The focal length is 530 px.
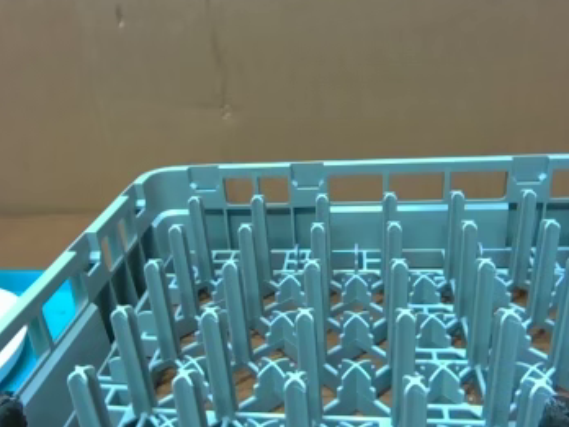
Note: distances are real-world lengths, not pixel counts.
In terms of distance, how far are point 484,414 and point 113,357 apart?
246mm

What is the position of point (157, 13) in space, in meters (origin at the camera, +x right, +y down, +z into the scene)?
(-0.132, -0.208, 0.555)

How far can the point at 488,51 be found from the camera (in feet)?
1.737

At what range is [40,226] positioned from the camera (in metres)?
0.649

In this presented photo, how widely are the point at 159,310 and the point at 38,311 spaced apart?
85mm

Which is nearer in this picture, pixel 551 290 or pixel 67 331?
pixel 67 331

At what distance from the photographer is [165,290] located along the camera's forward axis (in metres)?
0.369

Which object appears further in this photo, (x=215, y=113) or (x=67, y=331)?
(x=215, y=113)

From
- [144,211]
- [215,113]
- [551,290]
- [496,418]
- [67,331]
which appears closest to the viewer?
[496,418]

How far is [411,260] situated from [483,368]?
148 millimetres

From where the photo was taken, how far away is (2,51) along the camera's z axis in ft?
1.956

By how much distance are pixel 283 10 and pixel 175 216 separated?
0.235 m

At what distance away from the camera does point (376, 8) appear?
527mm

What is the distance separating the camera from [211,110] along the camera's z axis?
59.1 cm

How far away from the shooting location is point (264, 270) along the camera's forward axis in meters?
0.457

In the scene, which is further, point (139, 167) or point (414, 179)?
point (139, 167)

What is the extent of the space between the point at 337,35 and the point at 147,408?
39.7 cm

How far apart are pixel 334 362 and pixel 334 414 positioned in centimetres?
4.8

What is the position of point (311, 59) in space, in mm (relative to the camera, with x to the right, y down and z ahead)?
(28, -159, 555)

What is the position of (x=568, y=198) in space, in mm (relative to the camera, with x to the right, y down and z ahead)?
(240, -12, 450)

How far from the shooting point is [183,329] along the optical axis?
1.353 feet

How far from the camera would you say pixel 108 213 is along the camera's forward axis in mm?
397

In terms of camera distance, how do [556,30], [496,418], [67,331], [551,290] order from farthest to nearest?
[556,30]
[551,290]
[67,331]
[496,418]
